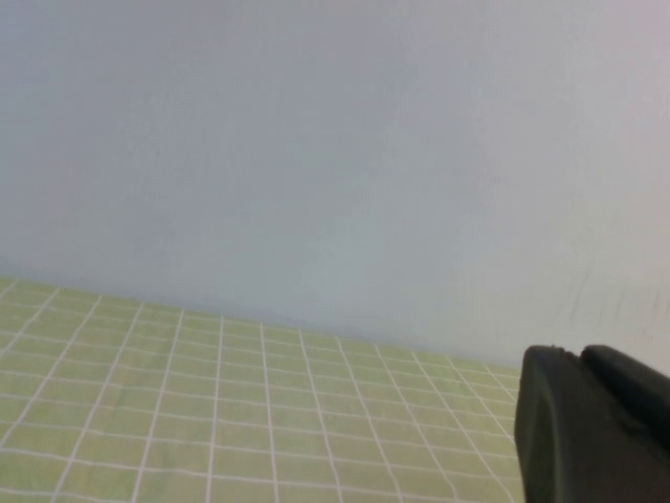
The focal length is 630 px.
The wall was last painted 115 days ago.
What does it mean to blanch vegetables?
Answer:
Boil briefly, then chill in ice water
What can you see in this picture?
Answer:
A plain pale wall, a greenish surface with a grid of light lines, and a dark object at the lower right edge.
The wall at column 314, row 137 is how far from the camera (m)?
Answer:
roughly 0.732 meters
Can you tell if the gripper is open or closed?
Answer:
No, too little of it shows
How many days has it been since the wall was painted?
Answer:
115 days
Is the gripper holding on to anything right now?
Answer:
Nothing that can be seen
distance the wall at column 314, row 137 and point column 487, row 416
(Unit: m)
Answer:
roughly 0.363 meters
